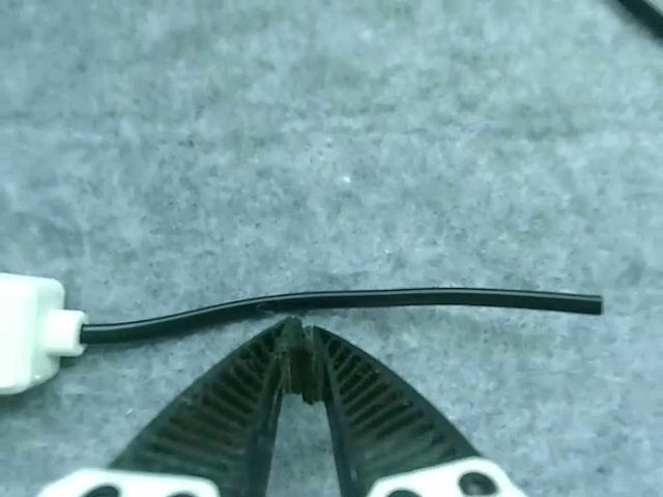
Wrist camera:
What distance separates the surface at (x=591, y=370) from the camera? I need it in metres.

roughly 0.135 m

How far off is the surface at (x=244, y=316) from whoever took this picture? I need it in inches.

roughly 5.3 in

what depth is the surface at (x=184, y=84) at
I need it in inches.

roughly 5.3 in

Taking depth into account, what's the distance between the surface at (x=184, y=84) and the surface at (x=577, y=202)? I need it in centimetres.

roughly 11.9 cm

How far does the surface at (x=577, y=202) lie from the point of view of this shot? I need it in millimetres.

roughly 138 mm

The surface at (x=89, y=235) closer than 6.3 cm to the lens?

no

